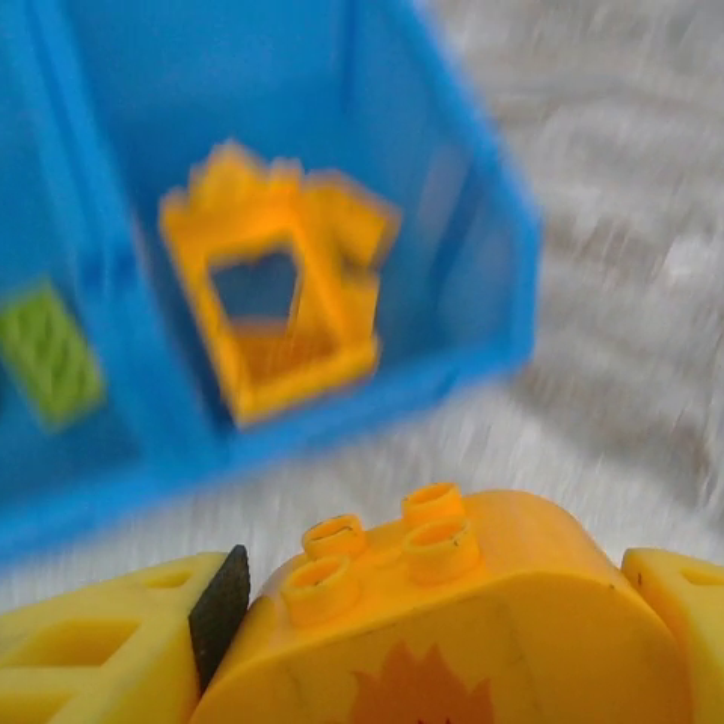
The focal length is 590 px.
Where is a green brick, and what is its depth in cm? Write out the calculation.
Position in the image: (39, 340)
Edges: (13, 299), (83, 414)
Apparent span = √((83 - 13)² + (414 - 299)²) = 135 px
Actual span ≈ 6.6 cm
Depth = focal length × actual span / apparent span = 590 × 6.6 / 135 = 28.8 cm
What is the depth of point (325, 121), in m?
0.356
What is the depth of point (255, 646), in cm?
7.0
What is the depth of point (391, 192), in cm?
33.4
